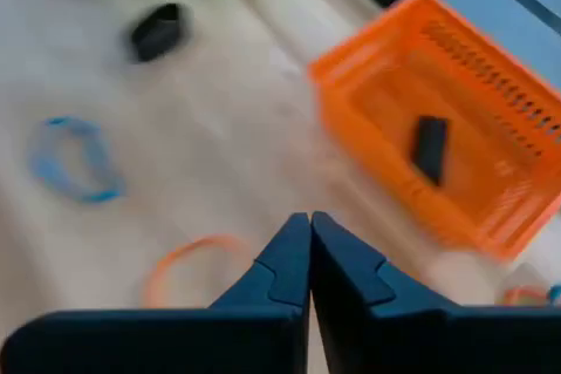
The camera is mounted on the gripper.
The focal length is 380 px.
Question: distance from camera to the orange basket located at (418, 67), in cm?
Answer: 29.2 centimeters

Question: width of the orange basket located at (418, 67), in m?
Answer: 0.150 meters

